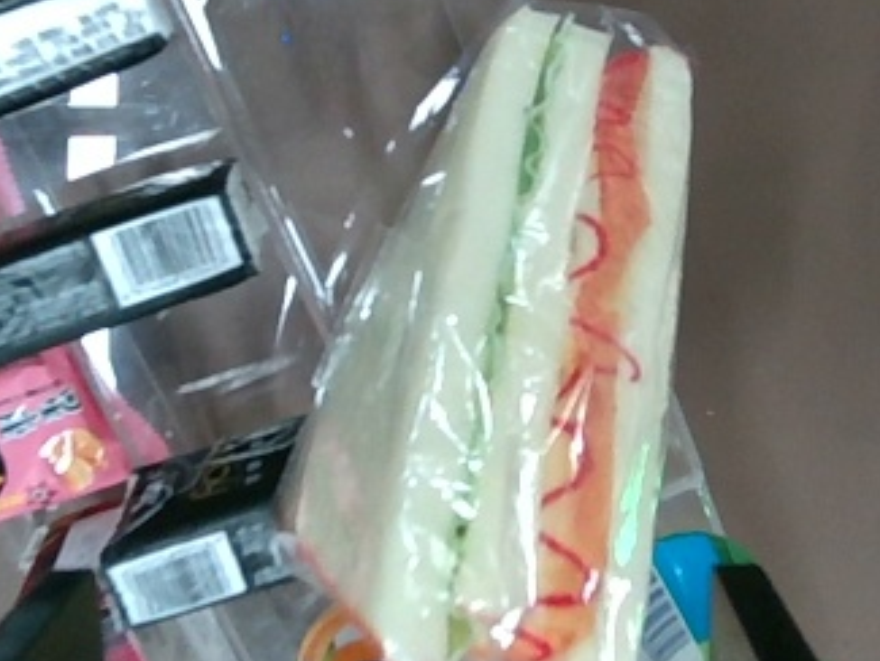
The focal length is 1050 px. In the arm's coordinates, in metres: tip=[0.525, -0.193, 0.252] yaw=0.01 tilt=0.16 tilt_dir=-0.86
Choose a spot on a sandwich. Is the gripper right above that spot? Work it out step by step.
Sandwich: pixel (510, 353)
Spot straight below the gripper: (411, 531)
Offset right in the picture ≈ 0.020 m
Offset up in the picture ≈ 0.019 m
Picture right, in the arm's axes = (cos(yaw), sin(yaw)) = (cos(0.01), sin(0.01)) = (1.000, 0.010)
Picture up, in the arm's axes = (-sin(yaw), cos(yaw)) = (-0.010, 1.000)
Move = offset right × picture right + offset up × picture up = 0.020 × (1.000, 0.010) + 0.019 × (-0.010, 1.000) = (0.020, 0.019) m
Goal = tip + move = (0.525, -0.193) + (0.020, 0.019) = (0.545, -0.174) m
Distance to move = √(0.020² + 0.019²) = 0.028 m
Lined up (within 0.02 m)? 0.028 ≥ 0.02, so no
